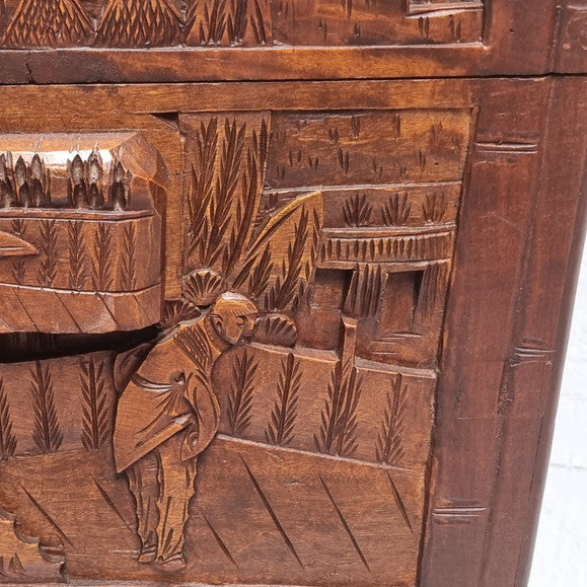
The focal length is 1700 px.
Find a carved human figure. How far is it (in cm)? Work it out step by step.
Position in the image: (174, 423)
Edge pixels: (141, 561), (224, 293)
Apparent size = √((224 − 141)² + (561 − 293)²) = 281 px
Real size ≈ 13.0 cm
Distance from the camera = focal length × real size ÷ apparent size = 1700 × 13.0 ÷ 281 = 78.6 cm
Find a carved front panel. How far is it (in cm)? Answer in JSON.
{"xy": [41, 343], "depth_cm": 79.4}
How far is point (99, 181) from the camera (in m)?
0.74
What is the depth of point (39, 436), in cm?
80.6
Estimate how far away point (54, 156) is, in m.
0.74
